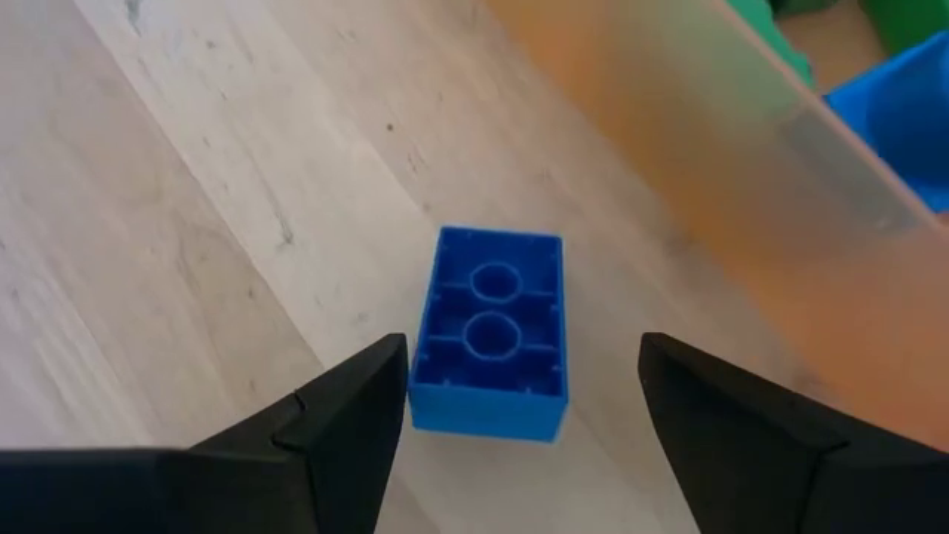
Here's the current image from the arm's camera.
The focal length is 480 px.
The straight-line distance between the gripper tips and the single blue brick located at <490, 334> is 10 millimetres.
